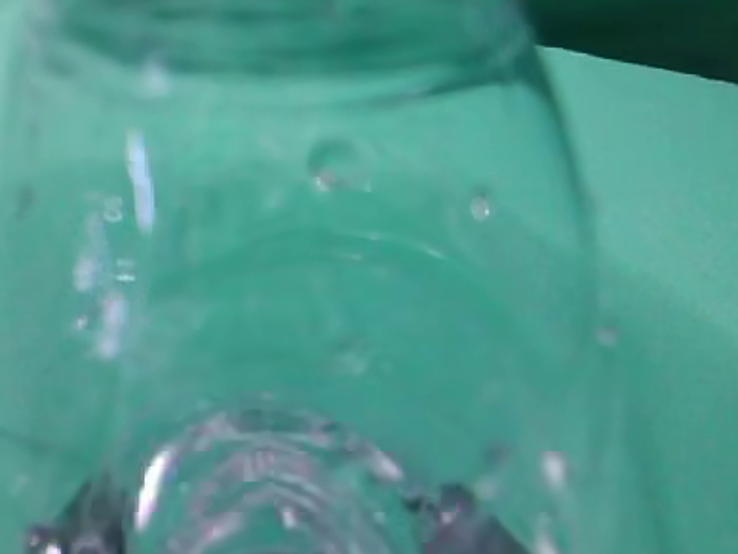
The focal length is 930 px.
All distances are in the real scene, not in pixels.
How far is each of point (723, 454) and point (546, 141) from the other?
0.491 feet

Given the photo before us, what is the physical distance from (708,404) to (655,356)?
0.021 m

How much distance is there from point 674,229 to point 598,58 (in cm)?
13.2

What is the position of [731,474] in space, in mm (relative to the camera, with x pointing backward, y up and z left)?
(-259, -52, -95)

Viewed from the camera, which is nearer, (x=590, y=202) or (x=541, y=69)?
(x=590, y=202)

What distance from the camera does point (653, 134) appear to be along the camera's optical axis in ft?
1.289

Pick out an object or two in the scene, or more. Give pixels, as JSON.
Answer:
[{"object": "bottle", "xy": [274, 339]}]

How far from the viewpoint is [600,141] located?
0.385 metres

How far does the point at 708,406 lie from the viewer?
10.91 inches

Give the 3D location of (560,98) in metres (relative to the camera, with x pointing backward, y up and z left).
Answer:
(-0.409, 0.077, -0.081)

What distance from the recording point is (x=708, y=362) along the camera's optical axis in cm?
29.1

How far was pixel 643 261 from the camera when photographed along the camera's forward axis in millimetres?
326

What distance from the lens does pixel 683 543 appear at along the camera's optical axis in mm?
240

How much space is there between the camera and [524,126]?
0.377 m

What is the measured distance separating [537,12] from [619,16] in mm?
38

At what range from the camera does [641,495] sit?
0.818ft
